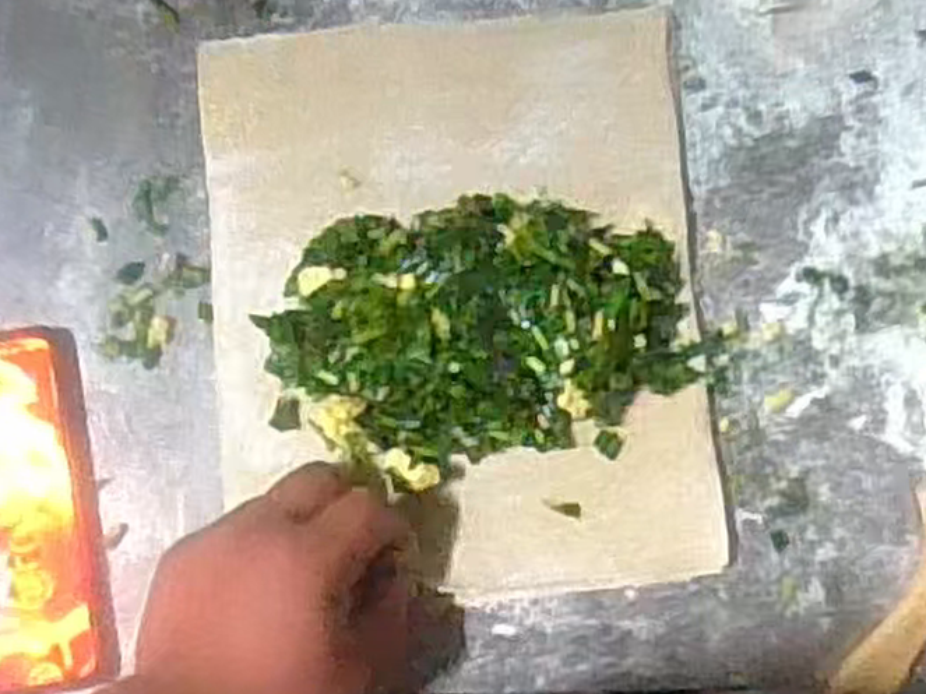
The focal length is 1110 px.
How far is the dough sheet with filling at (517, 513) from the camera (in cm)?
51.0
